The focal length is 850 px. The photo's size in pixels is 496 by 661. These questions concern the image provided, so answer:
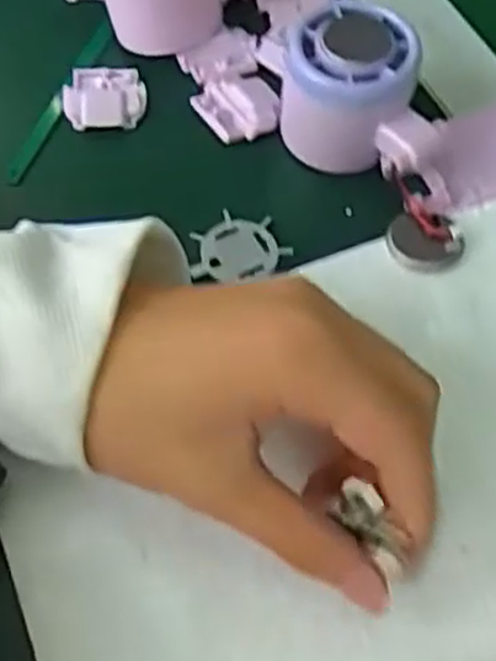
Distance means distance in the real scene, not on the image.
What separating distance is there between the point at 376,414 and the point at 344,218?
0.505 feet

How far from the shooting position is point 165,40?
1.480 ft

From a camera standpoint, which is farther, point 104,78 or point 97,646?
point 104,78

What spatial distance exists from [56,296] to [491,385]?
0.17m

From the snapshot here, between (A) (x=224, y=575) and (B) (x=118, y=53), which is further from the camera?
(B) (x=118, y=53)

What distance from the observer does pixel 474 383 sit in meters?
0.33

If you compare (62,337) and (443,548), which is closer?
(62,337)

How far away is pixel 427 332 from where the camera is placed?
0.34 m

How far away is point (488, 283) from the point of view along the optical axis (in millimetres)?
347

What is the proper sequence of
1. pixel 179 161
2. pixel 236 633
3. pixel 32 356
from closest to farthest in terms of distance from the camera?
pixel 32 356, pixel 236 633, pixel 179 161

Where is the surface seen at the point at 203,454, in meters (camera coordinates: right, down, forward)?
(-0.013, 0.036, 0.249)

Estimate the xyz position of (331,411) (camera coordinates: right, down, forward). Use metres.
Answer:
(0.023, 0.022, 0.238)

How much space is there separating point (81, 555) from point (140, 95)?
0.22m

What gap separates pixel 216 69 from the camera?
0.41 meters

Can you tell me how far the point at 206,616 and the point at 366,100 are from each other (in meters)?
0.21

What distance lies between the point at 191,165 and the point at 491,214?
0.13 metres

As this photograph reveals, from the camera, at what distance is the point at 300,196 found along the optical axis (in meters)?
0.38

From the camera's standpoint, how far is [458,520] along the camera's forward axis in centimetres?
30.3

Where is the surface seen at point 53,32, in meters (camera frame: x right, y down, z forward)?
(-0.116, -0.178, 0.497)

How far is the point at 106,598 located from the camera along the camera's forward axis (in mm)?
282

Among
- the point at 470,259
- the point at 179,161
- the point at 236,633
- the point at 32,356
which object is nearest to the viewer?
the point at 32,356

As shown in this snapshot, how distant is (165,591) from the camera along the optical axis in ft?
0.93

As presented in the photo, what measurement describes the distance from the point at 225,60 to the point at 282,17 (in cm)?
4.2
